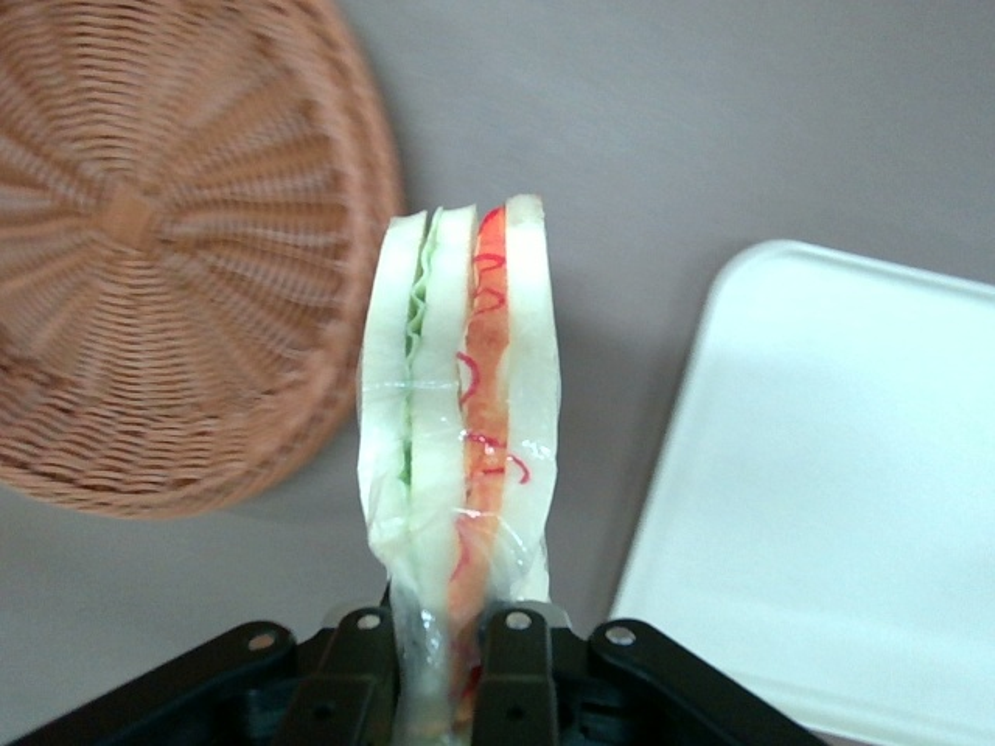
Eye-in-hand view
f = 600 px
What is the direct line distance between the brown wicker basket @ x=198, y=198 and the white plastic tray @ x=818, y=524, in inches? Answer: 14.5
